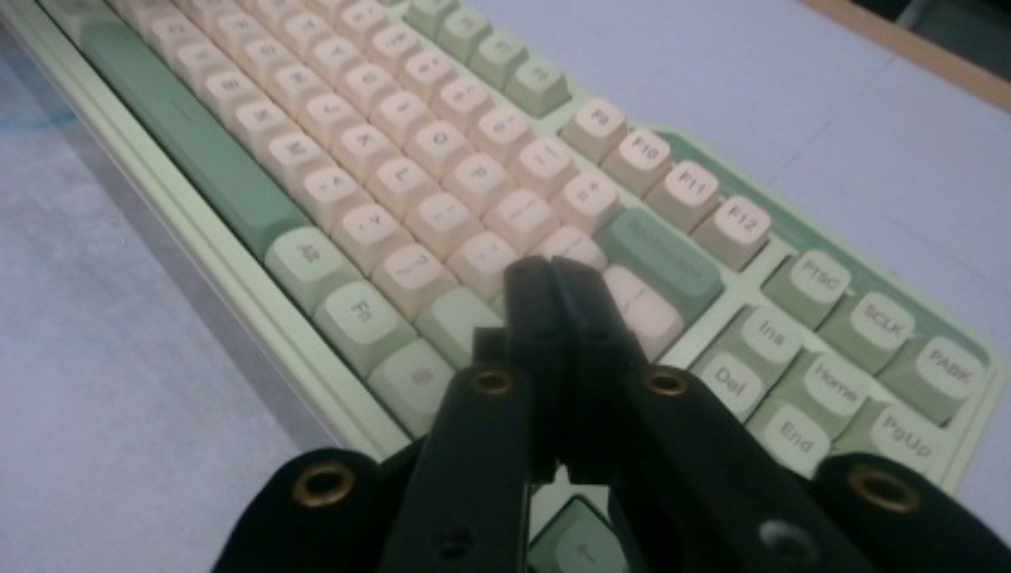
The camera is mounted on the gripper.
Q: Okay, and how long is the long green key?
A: about 3.7 cm
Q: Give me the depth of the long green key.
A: about 14.9 cm
